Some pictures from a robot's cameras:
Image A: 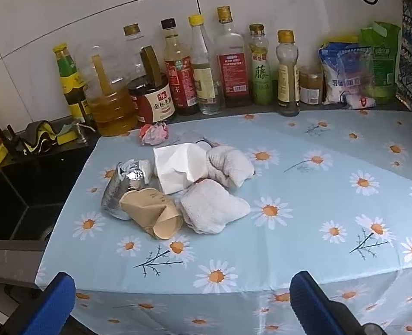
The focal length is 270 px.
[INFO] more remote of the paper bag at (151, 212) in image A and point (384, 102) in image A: Point (384, 102) in image A
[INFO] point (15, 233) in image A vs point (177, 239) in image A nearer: Point (177, 239) in image A
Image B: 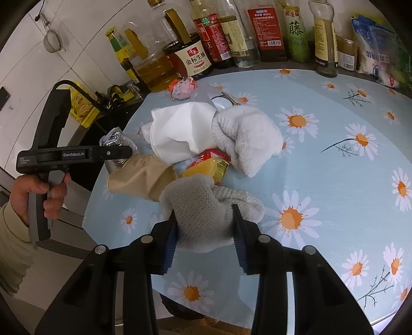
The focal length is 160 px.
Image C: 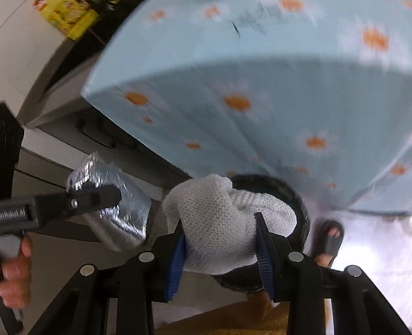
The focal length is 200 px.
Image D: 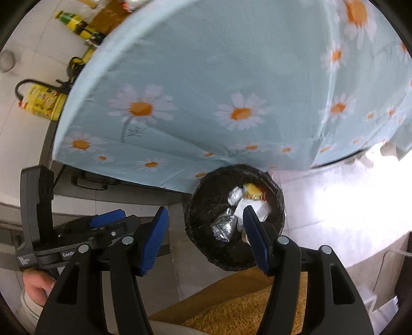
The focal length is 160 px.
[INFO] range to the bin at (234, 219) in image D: 0.416 m
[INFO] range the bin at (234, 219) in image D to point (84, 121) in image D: 0.403 m
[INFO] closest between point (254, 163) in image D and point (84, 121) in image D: Point (84, 121) in image D
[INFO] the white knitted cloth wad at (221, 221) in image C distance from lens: 0.092 m
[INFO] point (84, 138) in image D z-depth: 0.143 m
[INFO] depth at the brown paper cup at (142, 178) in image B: 0.164 m
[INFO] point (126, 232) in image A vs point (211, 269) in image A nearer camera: Point (211, 269) in image A
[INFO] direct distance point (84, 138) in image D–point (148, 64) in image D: 0.124 m
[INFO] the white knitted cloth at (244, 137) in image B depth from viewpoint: 0.152 m
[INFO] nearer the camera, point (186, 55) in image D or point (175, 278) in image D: Point (186, 55) in image D
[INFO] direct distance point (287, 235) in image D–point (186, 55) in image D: 0.884 m
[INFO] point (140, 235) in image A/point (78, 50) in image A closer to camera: Point (140, 235) in image A
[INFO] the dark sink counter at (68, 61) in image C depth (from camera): 0.474 m
